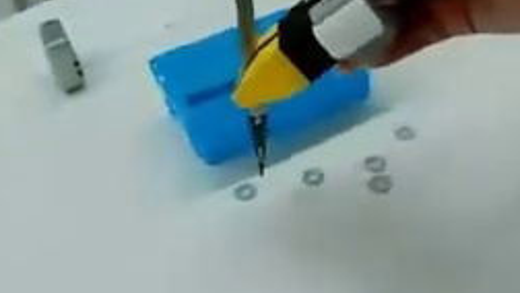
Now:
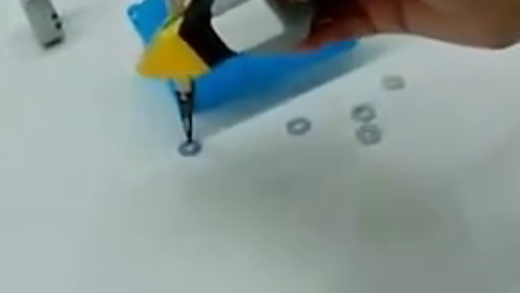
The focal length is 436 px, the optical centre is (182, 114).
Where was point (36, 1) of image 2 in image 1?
[58, 48]
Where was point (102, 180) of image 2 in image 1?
[128, 222]
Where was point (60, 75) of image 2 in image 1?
[85, 119]
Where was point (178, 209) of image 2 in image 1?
[202, 251]
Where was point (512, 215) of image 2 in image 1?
[519, 252]
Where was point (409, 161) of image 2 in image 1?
[421, 204]
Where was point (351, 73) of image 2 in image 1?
[367, 120]
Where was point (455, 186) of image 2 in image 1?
[464, 227]
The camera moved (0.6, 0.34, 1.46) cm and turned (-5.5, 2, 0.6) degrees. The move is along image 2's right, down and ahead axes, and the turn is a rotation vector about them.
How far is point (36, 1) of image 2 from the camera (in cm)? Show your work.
Same point in image 1: (58, 48)
Lens distortion: too large to triangulate
Depth ≈ 46.1 cm
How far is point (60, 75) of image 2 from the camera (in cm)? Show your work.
Same point in image 1: (85, 119)
Lens distortion: small
With the camera's turn undone = (85, 119) rotated by (5.5, -2, -0.6) degrees = (68, 78)
Parallax in x = 68 - 60 = 8 px, too small to triangulate
Depth ≈ 42.9 cm
